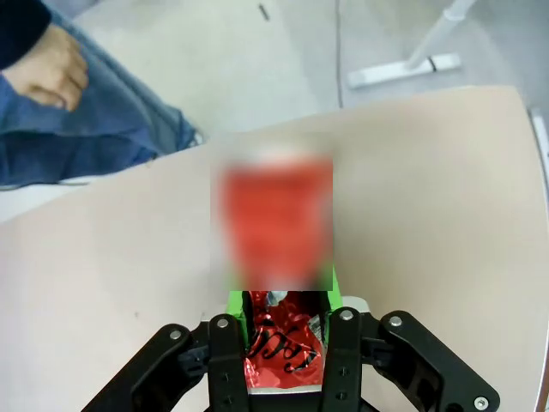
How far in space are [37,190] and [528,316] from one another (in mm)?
1496

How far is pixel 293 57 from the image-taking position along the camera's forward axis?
1.027m

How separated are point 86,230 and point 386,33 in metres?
1.192

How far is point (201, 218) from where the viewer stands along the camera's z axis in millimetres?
184

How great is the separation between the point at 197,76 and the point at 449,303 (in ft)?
3.661

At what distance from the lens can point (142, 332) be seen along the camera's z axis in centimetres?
19.2

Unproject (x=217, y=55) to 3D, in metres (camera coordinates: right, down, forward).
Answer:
(-0.211, -0.581, 1.049)

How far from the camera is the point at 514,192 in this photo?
0.547 feet

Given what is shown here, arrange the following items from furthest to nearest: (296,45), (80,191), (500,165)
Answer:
(296,45), (80,191), (500,165)

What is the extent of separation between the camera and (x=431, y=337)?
0.090 meters

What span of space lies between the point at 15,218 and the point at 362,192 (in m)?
0.274

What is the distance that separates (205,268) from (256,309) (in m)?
0.059

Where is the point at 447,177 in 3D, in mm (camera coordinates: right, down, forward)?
(106, -21, 171)

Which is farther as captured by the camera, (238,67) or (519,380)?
(238,67)

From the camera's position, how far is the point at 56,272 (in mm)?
197

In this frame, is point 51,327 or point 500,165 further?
point 51,327

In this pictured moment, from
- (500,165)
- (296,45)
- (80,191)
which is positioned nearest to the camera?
(500,165)

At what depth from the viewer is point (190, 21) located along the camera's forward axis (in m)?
1.054

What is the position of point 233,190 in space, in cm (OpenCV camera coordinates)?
(-1.7, -0.9, 12.9)

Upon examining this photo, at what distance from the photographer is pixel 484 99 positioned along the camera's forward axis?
6.54 inches

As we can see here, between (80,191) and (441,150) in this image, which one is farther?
(80,191)

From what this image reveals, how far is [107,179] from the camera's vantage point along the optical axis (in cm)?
18.9

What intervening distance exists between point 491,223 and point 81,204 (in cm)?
27.9
